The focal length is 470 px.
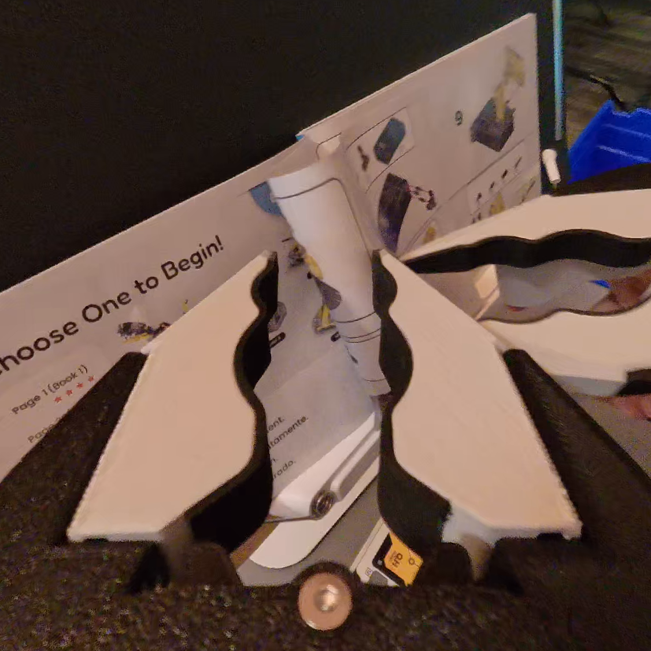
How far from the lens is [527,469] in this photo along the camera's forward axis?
72mm

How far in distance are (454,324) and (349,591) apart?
0.062 m

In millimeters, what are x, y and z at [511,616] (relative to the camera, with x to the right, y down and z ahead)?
(20, 31, 52)

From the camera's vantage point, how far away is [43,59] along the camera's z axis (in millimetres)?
114

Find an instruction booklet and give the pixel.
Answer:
(146, 325)

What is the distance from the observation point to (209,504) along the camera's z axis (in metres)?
0.067

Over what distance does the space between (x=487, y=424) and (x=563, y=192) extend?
0.137 m

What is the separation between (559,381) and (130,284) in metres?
0.136

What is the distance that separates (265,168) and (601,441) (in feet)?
0.415

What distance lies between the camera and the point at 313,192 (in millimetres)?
136

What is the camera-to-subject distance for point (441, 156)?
0.229 metres

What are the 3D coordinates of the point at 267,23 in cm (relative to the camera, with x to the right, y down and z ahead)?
(-1.9, -10.1, 15.1)

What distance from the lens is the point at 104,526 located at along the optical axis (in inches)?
2.55

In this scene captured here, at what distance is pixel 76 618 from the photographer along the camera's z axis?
0.182 feet

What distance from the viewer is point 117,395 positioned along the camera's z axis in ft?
0.277
